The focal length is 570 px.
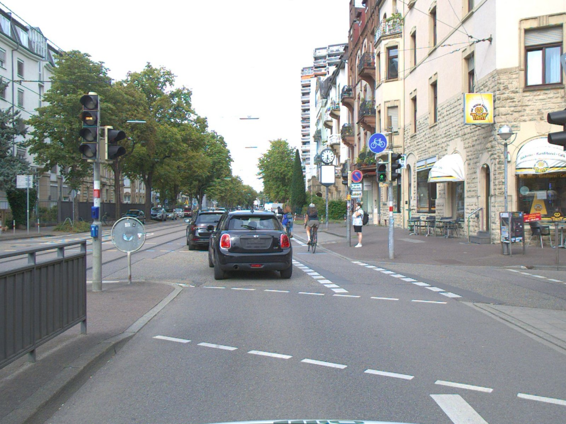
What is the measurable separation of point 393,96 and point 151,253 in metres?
20.1

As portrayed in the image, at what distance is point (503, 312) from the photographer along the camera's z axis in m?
8.53

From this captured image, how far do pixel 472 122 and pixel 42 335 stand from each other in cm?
1772

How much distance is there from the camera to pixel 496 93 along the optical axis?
19646mm

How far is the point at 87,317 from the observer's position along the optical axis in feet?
25.3

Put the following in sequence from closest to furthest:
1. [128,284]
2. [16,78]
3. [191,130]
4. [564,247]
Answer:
[128,284] < [564,247] < [16,78] < [191,130]

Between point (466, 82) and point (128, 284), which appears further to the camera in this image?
point (466, 82)

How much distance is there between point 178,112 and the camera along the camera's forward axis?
6479 cm

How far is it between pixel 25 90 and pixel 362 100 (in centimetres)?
3371

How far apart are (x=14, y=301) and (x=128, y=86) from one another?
50652 millimetres

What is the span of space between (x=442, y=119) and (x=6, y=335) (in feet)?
80.0

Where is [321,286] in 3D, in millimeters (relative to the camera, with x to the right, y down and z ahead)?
(756, 1396, 11168)

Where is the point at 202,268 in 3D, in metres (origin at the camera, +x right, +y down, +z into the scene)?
(-2.04, 1.36, 14.53)

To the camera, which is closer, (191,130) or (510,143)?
(510,143)

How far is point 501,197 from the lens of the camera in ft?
65.3

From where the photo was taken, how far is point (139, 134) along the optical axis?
50724 millimetres

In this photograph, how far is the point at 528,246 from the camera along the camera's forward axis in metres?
18.9

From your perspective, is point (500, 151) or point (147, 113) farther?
point (147, 113)

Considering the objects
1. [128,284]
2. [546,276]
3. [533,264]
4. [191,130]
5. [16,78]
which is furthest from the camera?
[191,130]

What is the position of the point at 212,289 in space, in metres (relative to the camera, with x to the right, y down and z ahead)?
(-1.31, 1.39, 10.69)

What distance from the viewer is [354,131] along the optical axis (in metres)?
53.4

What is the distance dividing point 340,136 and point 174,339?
56540mm

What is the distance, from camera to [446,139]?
84.5ft
